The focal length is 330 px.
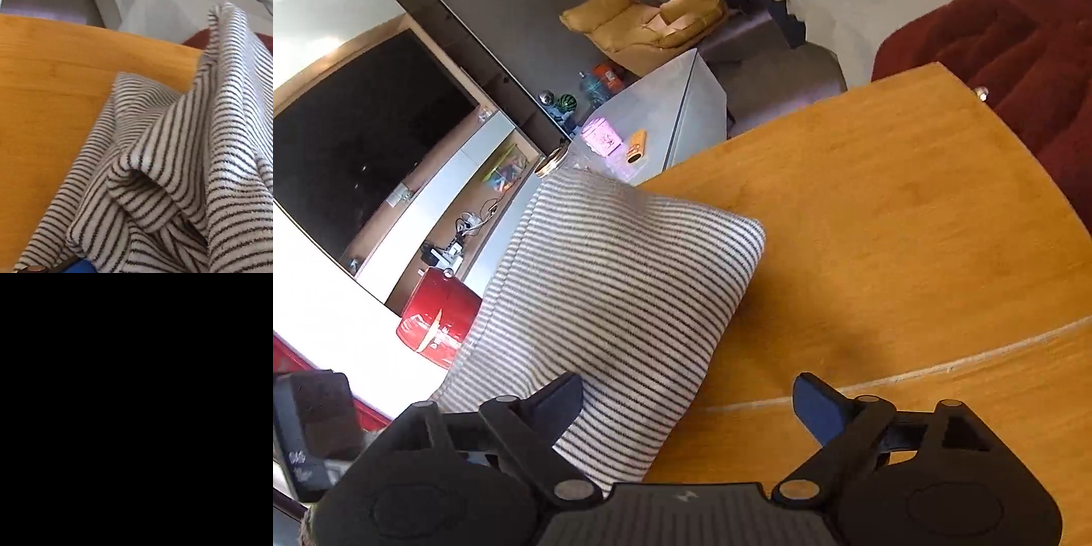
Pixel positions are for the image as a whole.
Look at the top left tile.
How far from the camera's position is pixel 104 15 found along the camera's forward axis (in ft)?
4.873

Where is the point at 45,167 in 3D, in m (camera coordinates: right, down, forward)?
(-0.055, 0.017, 0.195)

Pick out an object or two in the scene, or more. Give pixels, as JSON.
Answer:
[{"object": "striped grey-and-white garment", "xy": [214, 160]}]

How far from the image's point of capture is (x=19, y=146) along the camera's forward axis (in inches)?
7.87

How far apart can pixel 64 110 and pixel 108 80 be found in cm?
6.1

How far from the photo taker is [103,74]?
0.956ft

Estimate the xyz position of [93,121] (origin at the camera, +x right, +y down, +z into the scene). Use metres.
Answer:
(-0.031, -0.011, 0.241)

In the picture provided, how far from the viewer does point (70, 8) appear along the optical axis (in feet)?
5.493

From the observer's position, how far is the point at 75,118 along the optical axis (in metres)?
0.235

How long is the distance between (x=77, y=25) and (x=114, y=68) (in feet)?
0.265

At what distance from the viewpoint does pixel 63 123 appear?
228mm

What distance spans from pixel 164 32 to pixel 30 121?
0.757m

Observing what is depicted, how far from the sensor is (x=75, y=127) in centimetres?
22.9

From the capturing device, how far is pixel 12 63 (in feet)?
0.845
